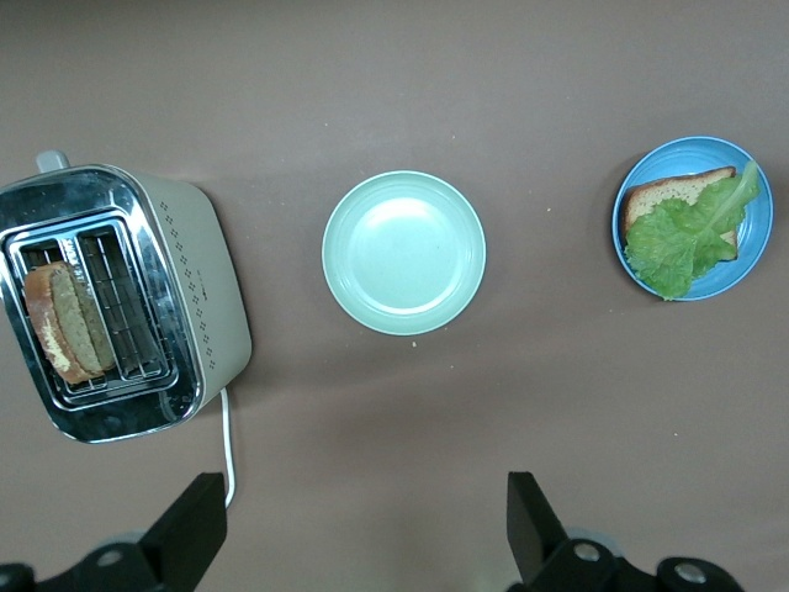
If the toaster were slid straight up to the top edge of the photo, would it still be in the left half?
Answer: yes
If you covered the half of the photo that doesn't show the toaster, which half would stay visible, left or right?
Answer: left
